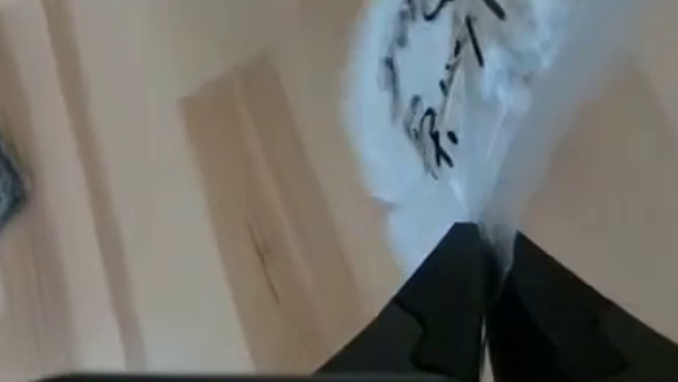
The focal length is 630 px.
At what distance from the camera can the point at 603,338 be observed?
64mm

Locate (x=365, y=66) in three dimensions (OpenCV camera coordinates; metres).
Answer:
(0.008, -0.037, 0.184)

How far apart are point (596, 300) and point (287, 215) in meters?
0.13

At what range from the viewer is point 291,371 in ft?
0.61

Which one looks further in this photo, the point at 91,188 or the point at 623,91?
the point at 91,188

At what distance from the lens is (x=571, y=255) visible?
0.15m

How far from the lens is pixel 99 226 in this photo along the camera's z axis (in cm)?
22.2

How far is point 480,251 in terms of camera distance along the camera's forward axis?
3.57 inches

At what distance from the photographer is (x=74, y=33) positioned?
238 mm

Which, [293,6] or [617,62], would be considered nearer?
[617,62]

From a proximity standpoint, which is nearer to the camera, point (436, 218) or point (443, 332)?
point (443, 332)

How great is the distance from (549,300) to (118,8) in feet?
0.67

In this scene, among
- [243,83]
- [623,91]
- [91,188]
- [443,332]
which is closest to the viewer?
[443,332]

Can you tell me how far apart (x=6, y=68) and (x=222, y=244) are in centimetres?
12.0

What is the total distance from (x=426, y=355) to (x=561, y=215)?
0.11 meters

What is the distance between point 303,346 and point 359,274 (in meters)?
0.03

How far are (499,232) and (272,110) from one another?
4.43 inches

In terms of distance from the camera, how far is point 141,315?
21.1 centimetres

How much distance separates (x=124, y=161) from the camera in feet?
0.73

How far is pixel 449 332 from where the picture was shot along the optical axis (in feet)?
0.22

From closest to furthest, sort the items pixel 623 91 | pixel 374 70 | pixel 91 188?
pixel 623 91
pixel 374 70
pixel 91 188

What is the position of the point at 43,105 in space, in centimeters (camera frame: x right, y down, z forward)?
(-10.6, -3.2, 24.1)

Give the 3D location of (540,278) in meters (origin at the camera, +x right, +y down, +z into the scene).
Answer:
(0.026, 0.011, 0.080)
